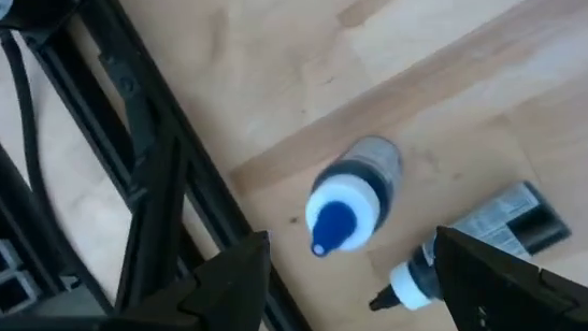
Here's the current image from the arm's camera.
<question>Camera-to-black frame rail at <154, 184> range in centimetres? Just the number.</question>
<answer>23.7</answer>
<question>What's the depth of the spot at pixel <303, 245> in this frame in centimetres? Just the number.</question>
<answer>26.3</answer>
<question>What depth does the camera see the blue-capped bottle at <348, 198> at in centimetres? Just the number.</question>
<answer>14.0</answer>
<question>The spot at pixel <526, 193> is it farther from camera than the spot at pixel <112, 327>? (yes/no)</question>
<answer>Yes</answer>
